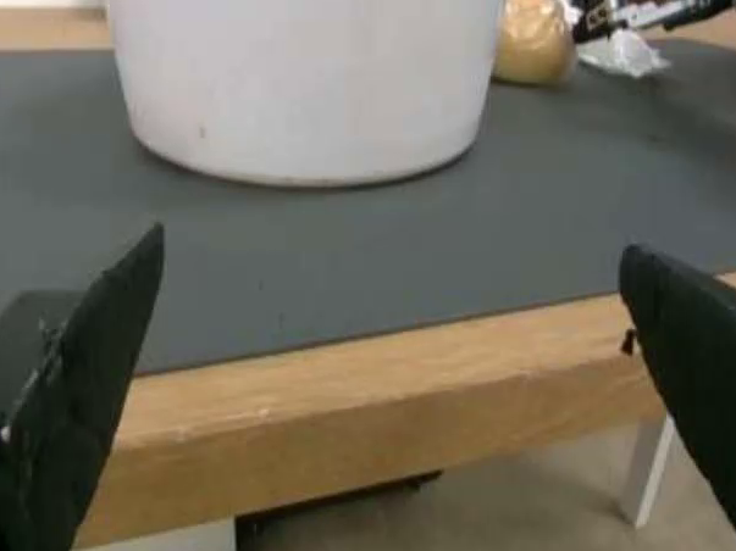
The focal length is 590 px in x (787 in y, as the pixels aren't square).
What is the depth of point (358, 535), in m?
1.20
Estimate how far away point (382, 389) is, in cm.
17.2
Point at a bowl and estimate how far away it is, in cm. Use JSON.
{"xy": [303, 28], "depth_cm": 23.7}
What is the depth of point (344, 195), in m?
0.28
